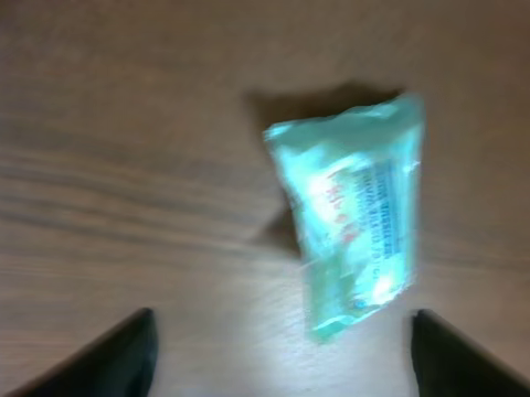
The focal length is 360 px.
Relative to the gripper's current aim, how far over and up or down is the green packet?

right by 0.030 m and up by 0.019 m

How far off is the green packet from whoever took this picture?

0.169 m

